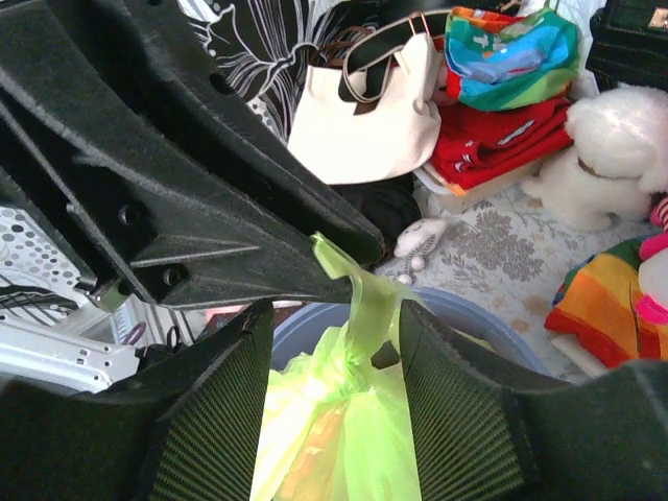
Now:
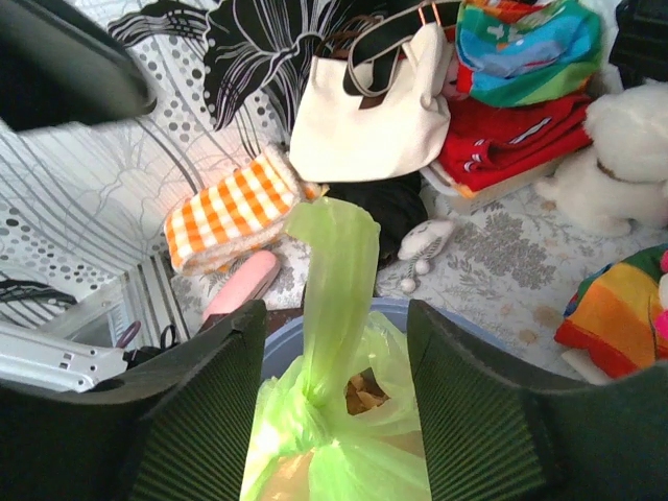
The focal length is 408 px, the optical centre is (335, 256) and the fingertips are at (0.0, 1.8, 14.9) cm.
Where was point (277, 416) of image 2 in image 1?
[320, 372]
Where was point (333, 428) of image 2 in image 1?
[369, 380]
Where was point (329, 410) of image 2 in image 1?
[364, 367]
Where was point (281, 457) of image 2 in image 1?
[326, 403]
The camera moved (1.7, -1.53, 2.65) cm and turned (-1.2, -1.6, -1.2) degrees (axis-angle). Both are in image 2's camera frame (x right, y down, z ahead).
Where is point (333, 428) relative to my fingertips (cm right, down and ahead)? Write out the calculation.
Same point in image 1: (369, 380)
Lens distortion: small
Without the rotation = (369, 380) rotated by (1.2, 1.6, 1.2) degrees = (378, 372)
Disparity in y = 372 - 428 = -56 px
Pixels from centre = 372 - 256 = 116 px
Depth = (focal length × move down - pixels from centre × move ahead) / disparity = (408 × (-1.53) - 116 × 2.65) / (-56) = (-624.24 - 307.4) / (-56) = -931.64 / (-56) = 16.6 cm
Right of the camera = (x - centre x) × depth / focal length = (333 - 335) × 16.6 / 408 = -0.1 cm
Down from the camera = (y - centre y) × depth / focal length = (428 - 256) × 16.6 / 408 = 7.0 cm
From the fingertips = (right, down, depth) - fingertips = (-0.1, 7.0, 16.6) - (0.0, 1.8, 14.9) = (-0.1, 5.2, 1.7) cm
Is that point where the fingertips would close? no
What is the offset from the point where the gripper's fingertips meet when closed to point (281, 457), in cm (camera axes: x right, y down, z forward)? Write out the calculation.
Same point in image 1: (326, 403)
Lens distortion: small
Without the rotation = (326, 403) rotated by (1.2, 1.6, 1.2) degrees = (334, 393)
Disparity in y = 393 - 457 = -64 px
Pixels from centre = 393 - 256 = 137 px
Depth = (focal length × move down - pixels from centre × move ahead) / disparity = (408 × (-1.53) - 137 × 2.65) / (-64) = (-624.24 - 363.05) / (-64) = -987.29 / (-64) = 15.4 cm
Right of the camera = (x - centre x) × depth / focal length = (281 - 335) × 15.4 / 408 = -2.0 cm
Down from the camera = (y - centre y) × depth / focal length = (457 - 256) × 15.4 / 408 = 7.6 cm
From the fingertips = (right, down, depth) - fingertips = (-2.0, 7.6, 15.4) - (0.0, 1.8, 14.9) = (-2.0, 5.8, 0.5) cm
Is that point where the fingertips would close? no
